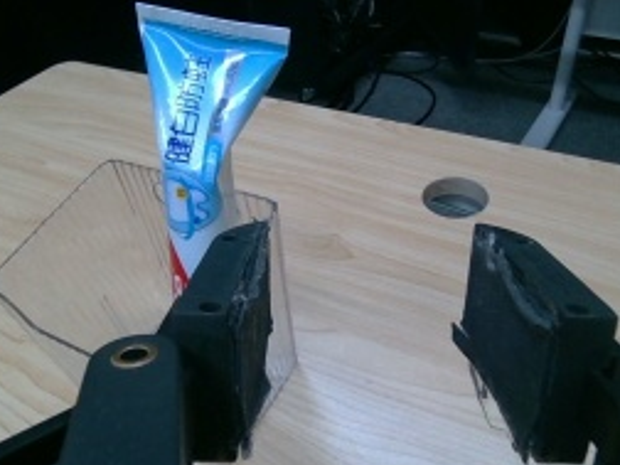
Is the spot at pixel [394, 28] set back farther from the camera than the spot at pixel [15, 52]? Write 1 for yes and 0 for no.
1
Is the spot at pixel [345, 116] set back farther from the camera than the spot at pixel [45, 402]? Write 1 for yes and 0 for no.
1
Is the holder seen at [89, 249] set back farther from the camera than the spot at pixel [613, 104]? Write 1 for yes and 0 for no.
0
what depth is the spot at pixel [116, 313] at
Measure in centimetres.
31.7 cm
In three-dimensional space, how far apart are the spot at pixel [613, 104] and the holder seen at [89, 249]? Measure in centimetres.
172.2 cm
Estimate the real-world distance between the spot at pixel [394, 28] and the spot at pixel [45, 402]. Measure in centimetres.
177.3 cm
